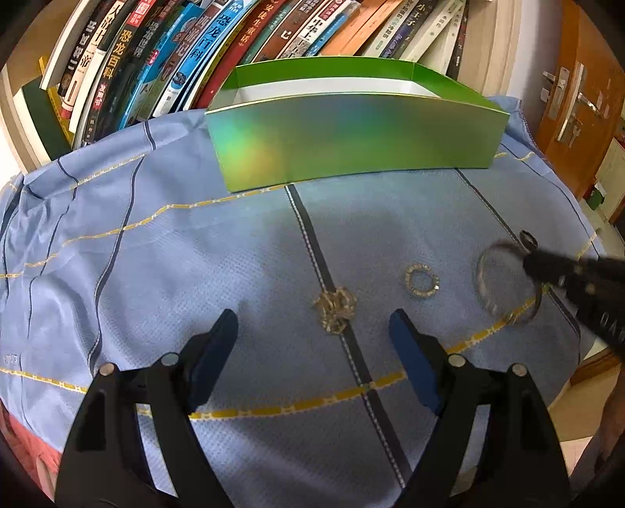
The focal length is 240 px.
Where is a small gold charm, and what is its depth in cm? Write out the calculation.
Pixel: (335, 307)
Opposite edges: (322, 325), (348, 291)
Span in pixels = sqrt((348 - 322)^2 + (325 - 291)^2) = 43 px
Actual span ≈ 2.3 cm
Depth = focal length * actual span / span in pixels = 240 * 2.3 / 43 = 12.8 cm
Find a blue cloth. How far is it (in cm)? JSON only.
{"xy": [129, 245], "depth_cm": 15.9}
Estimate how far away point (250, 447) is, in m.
0.081
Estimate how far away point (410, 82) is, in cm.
29.5
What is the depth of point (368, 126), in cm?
15.7
